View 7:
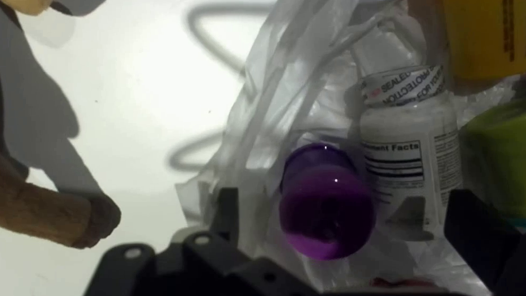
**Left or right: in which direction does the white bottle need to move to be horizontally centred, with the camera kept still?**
left

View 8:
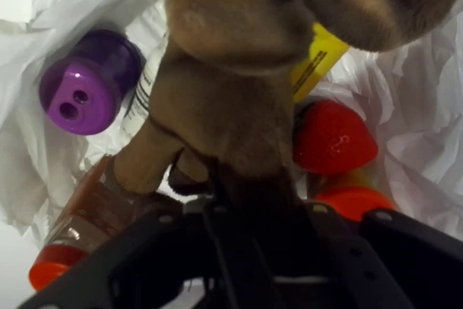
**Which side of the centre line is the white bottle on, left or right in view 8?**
left

